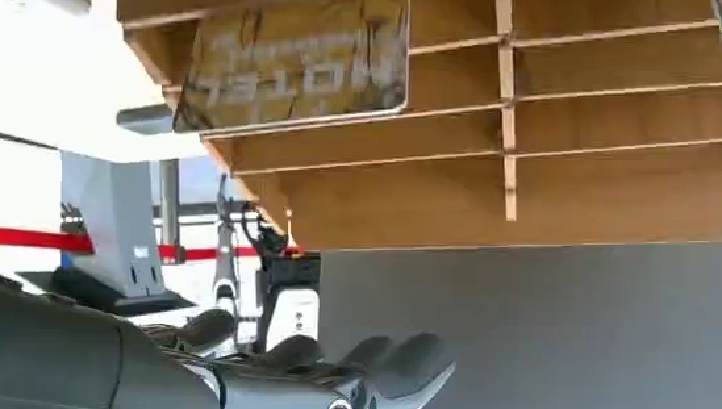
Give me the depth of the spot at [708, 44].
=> 16.5 centimetres
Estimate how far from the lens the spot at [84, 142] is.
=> 62.4 centimetres
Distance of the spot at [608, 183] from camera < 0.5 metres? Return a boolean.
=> True
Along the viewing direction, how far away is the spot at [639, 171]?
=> 23.7 centimetres
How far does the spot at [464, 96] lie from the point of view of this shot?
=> 17.6 centimetres
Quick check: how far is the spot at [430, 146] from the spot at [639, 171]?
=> 9.3 centimetres
